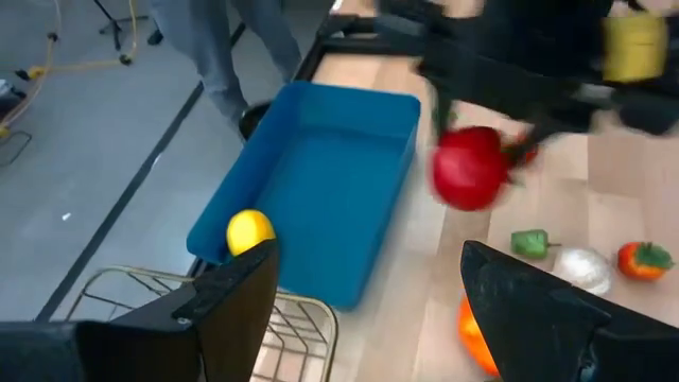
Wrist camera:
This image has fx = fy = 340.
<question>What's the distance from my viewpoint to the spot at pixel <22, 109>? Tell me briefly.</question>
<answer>2.32 metres or so.</answer>
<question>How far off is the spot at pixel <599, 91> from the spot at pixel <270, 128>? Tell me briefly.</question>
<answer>Around 0.35 metres.</answer>
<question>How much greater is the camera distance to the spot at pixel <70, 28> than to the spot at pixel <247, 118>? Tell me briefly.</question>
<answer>Looks like 2.35 metres.</answer>
